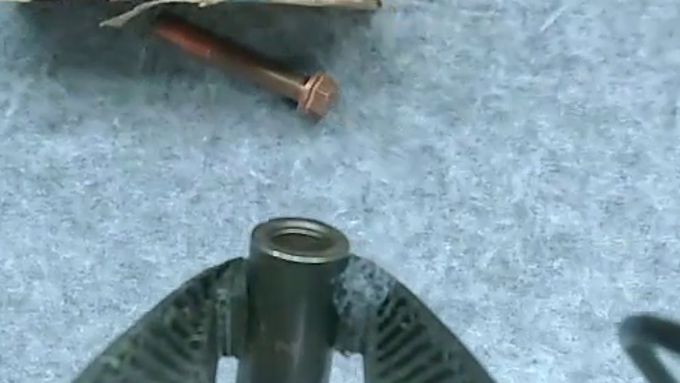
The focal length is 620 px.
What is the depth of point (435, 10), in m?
0.233
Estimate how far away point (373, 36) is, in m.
0.238
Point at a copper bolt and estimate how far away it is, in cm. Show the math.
Location: (314, 91)
Endpoints: (160, 36), (334, 100)
Apparent size = sqrt((334 - 160)**2 + (100 - 36)**2) = 185 px
Physical size ~ 7.3 cm
Depth = focal length * physical size / apparent size = 620 * 7.3 / 185 = 24.5 cm
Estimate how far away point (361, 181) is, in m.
0.247
